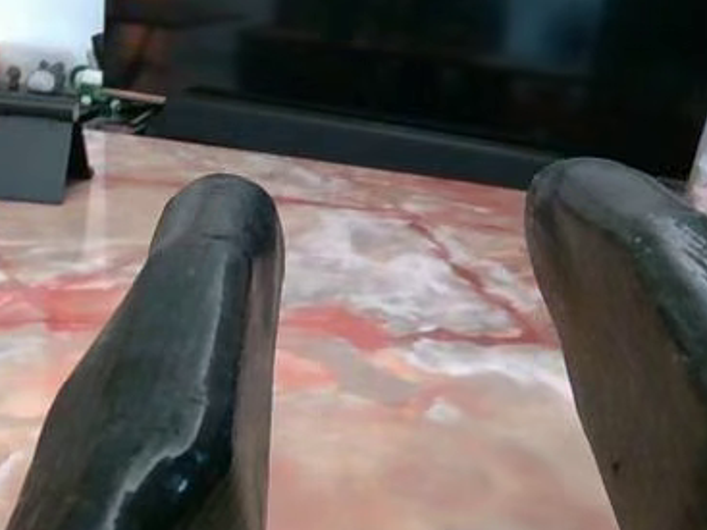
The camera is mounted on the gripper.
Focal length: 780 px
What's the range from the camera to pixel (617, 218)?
8 centimetres from the camera.
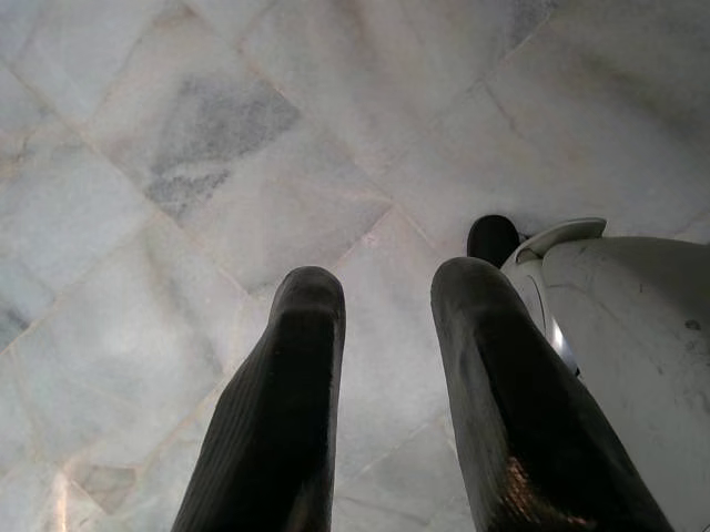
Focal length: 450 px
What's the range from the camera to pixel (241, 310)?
67 centimetres from the camera.
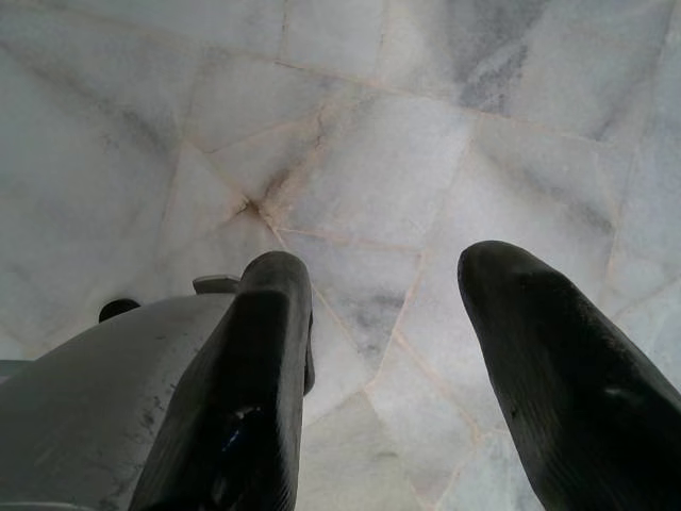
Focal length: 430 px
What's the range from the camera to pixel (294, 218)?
63 centimetres from the camera.
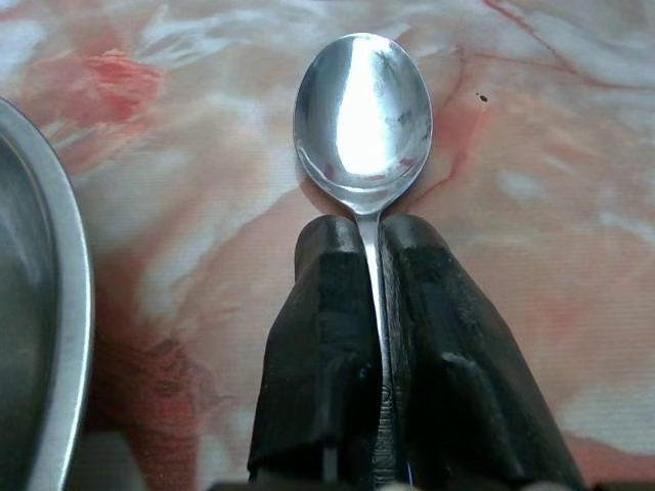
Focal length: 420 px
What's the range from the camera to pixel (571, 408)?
9 centimetres from the camera.
